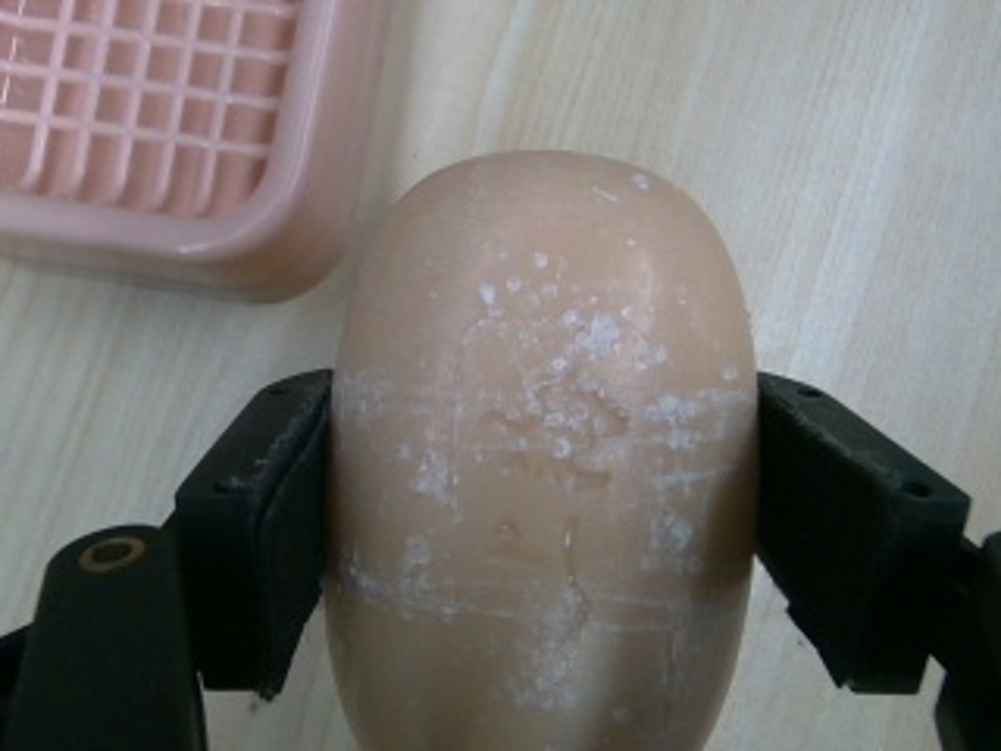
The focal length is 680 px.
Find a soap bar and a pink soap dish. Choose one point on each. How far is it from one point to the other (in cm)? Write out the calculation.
Soap bar: at (542, 492), depth ≈ 7.2 cm
Pink soap dish: at (114, 132), depth ≈ 13.1 cm
Difference across the image ≈ 9.8 cm
Depth difference = 13.1 - 7.2 = 5.9 cm
Straight-line distance = √(difference across the image² + depth difference²) = √(9.8² + 5.9²) = 11.4 cm
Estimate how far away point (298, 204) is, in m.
0.118
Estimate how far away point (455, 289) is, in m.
0.075
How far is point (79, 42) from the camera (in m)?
0.136
